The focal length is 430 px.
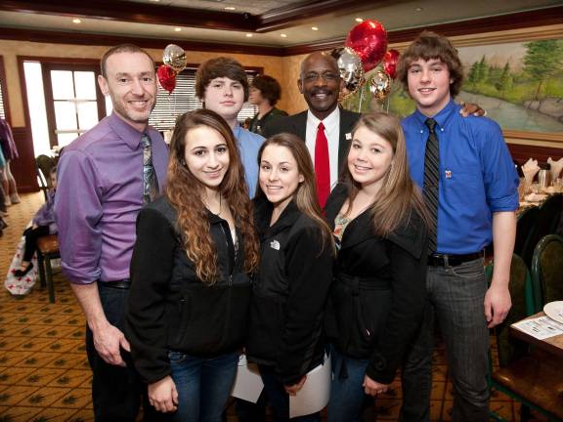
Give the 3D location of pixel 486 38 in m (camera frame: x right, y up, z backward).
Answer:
(3.42, 2.88, -7.07)

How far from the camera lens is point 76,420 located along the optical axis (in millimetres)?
2569

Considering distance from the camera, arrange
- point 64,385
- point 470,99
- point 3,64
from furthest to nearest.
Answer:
point 3,64 → point 470,99 → point 64,385

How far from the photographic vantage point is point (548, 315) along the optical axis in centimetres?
186

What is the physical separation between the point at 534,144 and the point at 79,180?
22.7 feet

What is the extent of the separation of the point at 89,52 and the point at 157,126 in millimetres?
2400

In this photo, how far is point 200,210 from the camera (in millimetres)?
1507

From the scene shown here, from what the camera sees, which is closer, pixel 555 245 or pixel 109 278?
pixel 109 278

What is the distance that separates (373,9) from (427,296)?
6.11 metres

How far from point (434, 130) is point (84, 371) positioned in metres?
2.88

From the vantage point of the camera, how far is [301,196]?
5.46 ft

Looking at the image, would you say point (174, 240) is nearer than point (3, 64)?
Yes

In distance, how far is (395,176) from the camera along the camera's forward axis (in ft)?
5.24

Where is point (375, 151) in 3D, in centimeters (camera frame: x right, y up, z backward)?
(36, 23, -162)

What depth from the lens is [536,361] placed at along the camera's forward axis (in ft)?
6.95

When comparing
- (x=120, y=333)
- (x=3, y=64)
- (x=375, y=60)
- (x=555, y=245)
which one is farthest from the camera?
(x=3, y=64)

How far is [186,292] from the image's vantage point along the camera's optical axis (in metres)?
1.47

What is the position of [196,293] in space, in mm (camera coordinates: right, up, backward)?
(-293, -286, -1477)

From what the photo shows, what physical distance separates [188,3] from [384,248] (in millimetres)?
7836

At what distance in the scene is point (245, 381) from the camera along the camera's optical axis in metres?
1.78

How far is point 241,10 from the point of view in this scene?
27.8ft

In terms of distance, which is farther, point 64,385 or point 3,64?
point 3,64

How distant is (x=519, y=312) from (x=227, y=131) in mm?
1674
